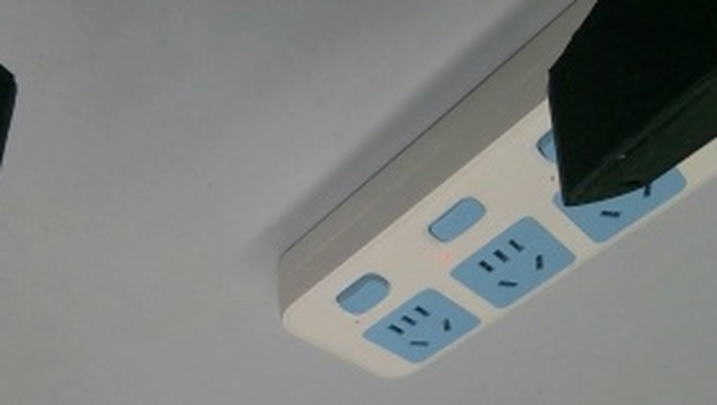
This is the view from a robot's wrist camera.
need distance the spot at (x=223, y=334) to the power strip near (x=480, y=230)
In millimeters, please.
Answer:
The distance is about 124 mm.
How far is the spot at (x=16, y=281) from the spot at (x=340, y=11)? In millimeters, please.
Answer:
Close to 156 mm.
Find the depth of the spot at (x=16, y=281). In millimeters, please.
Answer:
I'd estimate 201 mm.
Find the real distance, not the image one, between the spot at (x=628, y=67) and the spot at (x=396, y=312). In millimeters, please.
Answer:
It comes to 141 mm.
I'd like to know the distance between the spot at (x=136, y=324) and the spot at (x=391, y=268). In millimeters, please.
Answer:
That's roughly 115 mm.
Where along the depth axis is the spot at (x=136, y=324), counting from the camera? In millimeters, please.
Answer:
About 227 mm.
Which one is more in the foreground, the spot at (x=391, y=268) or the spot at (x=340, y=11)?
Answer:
The closer one is the spot at (x=340, y=11).
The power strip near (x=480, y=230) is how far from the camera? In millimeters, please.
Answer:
182 mm, roughly.
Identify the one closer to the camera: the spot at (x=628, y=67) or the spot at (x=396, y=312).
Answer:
The spot at (x=628, y=67) is nearer the lens.
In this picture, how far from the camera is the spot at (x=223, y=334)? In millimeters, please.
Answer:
Looks like 240 mm.
